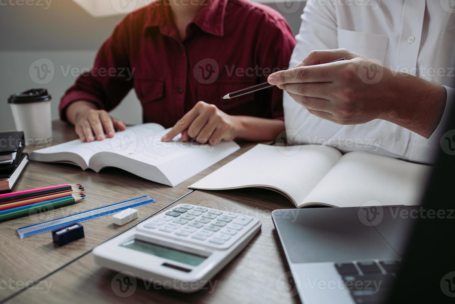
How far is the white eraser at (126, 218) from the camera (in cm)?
49.1
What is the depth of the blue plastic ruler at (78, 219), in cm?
50.8
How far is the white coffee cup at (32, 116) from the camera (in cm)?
95.7
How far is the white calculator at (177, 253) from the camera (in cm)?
39.0
